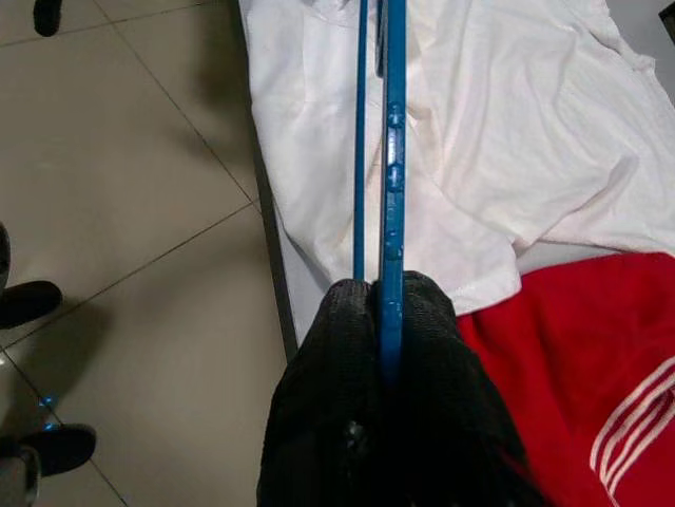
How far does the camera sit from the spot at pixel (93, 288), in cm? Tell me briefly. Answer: The depth is 85.6 centimeters.
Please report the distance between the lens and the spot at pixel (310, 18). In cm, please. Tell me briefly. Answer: About 26.5 centimeters from the camera.
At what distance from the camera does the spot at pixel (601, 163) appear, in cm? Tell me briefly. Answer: I'd estimate 38.8 centimeters.
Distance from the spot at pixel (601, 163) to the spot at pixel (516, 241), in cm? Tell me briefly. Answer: About 17.1 centimeters, straight-line.
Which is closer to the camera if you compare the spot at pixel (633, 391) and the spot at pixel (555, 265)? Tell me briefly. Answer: The spot at pixel (633, 391), by the look of it.
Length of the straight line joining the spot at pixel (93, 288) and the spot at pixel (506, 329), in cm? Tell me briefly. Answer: I get 86.6 centimeters.
